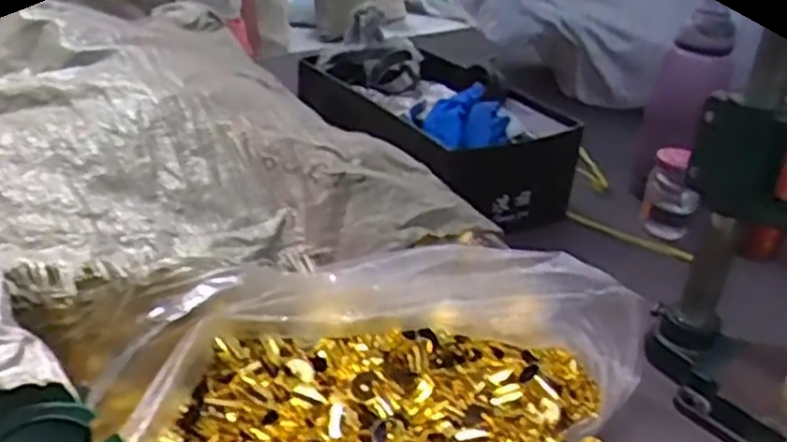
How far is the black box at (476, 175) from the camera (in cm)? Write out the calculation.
Edges: (302, 58), (565, 209)
Actual size ≈ 36.6 cm
Size in the image = √((565 − 302)² + (209 − 58)²) = 303 px
Focal length ≈ 720 px
Depth = focal length × actual size / size in the image = 720 × 36.6 / 303 = 87.0 cm
